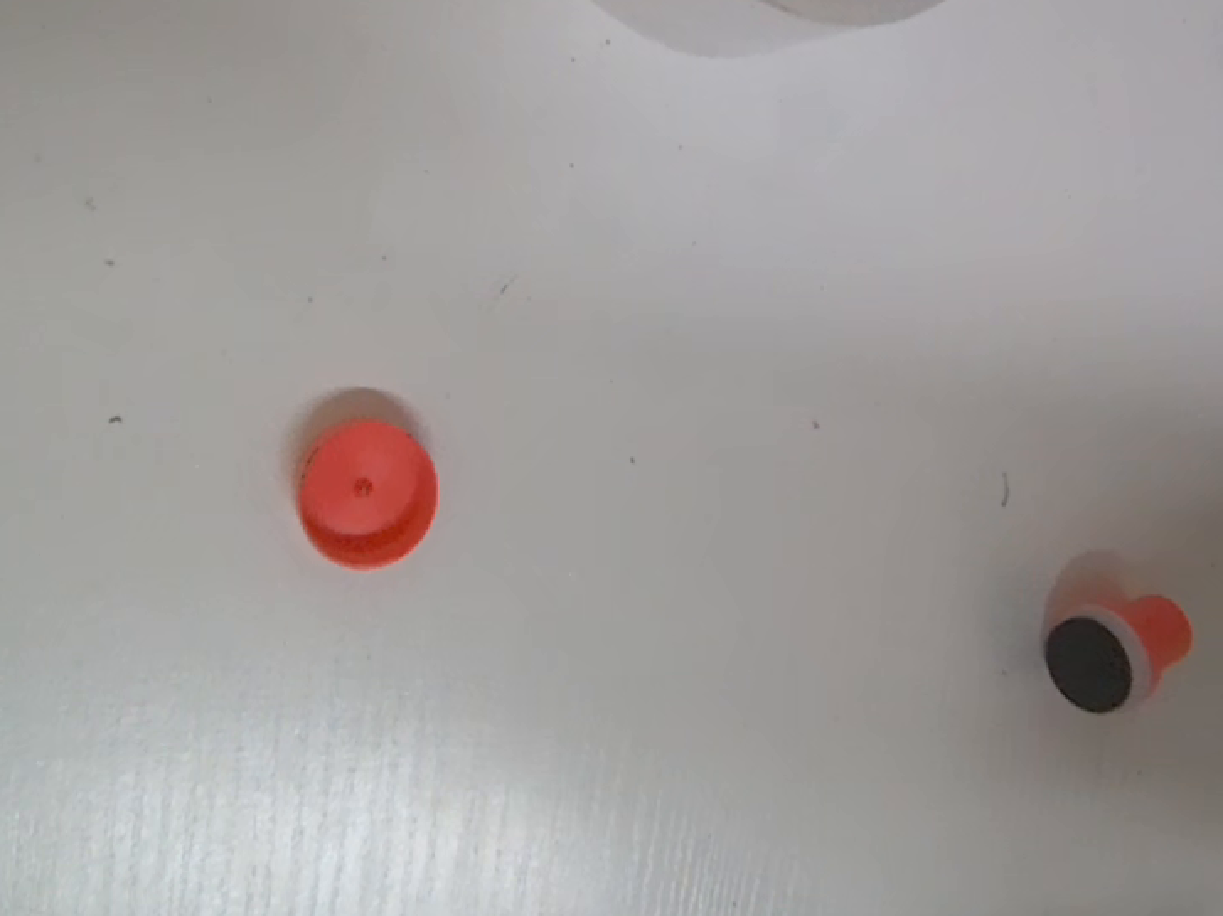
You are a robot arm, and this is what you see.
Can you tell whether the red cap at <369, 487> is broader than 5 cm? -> no
